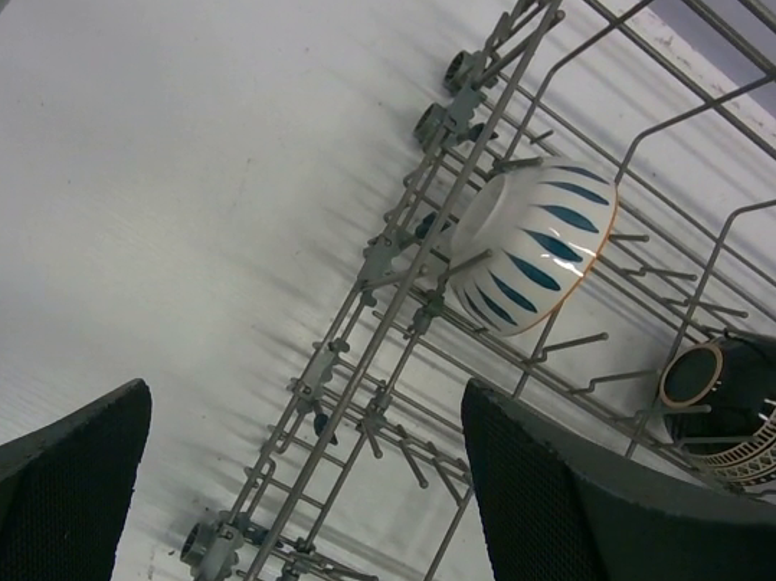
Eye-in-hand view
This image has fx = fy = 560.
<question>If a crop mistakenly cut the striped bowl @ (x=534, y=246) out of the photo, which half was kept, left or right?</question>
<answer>left</answer>
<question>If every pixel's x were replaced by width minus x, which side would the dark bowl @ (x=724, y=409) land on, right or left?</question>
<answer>left</answer>
